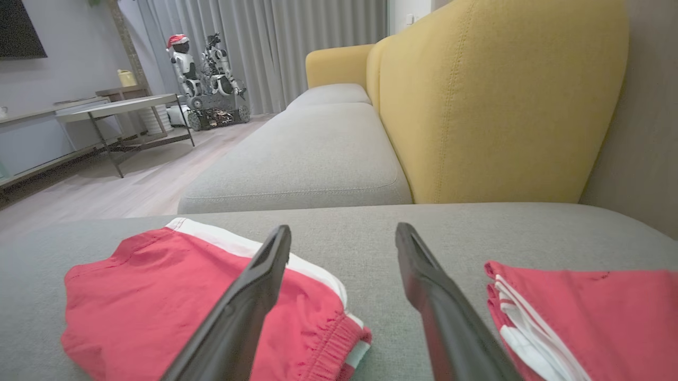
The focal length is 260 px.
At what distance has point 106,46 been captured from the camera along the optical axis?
8.341 ft

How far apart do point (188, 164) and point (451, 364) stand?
7.236 feet

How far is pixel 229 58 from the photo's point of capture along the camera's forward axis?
3.278 m

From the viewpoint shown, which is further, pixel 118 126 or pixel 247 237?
pixel 118 126

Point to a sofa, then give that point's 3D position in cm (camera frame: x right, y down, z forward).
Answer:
(476,106), at (21.9, -16.8, 41.3)

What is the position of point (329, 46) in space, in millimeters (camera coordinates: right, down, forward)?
(-128, -2040, 3200)

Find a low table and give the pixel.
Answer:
(122, 103)

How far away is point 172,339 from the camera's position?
19.6cm

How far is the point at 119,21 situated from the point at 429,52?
3.654 meters

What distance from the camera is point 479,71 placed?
0.390 meters

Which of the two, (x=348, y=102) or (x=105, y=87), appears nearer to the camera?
(x=348, y=102)

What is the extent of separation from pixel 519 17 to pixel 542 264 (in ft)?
1.138

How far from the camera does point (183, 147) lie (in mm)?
2378

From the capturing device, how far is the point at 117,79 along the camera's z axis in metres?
2.683

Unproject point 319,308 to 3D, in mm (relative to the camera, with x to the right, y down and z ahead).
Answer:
(-14, 67, 178)

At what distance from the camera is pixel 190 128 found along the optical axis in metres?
3.032

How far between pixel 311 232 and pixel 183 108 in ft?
11.460

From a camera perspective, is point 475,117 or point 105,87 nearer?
point 475,117

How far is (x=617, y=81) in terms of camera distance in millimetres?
381
